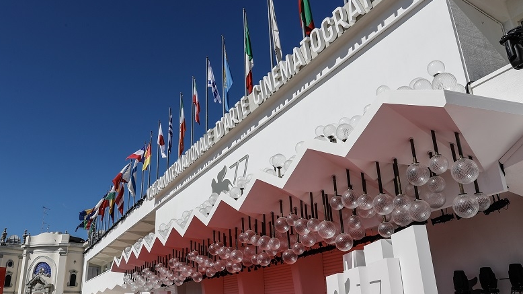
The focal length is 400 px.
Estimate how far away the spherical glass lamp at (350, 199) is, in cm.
624.2
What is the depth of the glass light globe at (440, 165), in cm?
506.2
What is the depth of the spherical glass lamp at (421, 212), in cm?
525.8
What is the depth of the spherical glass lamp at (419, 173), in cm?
505.9
